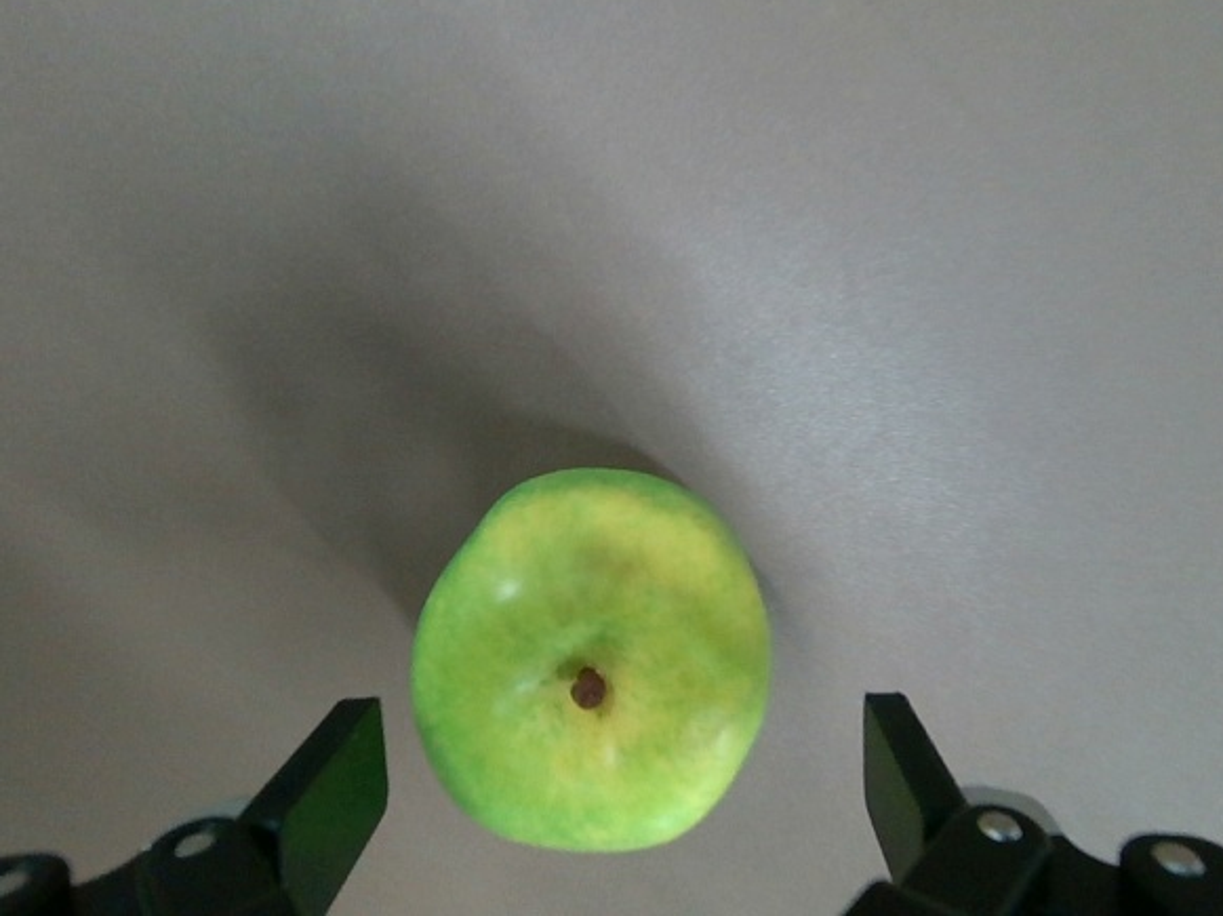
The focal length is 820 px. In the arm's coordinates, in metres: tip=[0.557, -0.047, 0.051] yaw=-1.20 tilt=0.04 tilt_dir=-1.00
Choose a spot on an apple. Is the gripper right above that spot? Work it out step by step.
Apple: at (592, 651)
Where the gripper would land: (624, 710)
Error right in the image ≈ -0.005 m
Error up in the image ≈ 0.020 m
Image right, in the arm's axes = (cos(yaw), sin(yaw)) = (cos(-1.20), sin(-1.20)) = (0.362, -0.932)
Image up, in the arm's axes = (-sin(yaw), cos(yaw)) = (0.932, 0.362)
Move = error right × image right + error up × image up = -0.005 × (0.362, -0.932) + 0.020 × (0.932, 0.362) = (0.017, 0.012) m
New position = tip + move = (0.557, -0.047) + (0.017, 0.012) = (0.574, -0.035) m
Distance to move = √(0.017² + 0.012²) = 0.021 m
Lined up (within 0.02 m)? 0.021 ≥ 0.02, so no
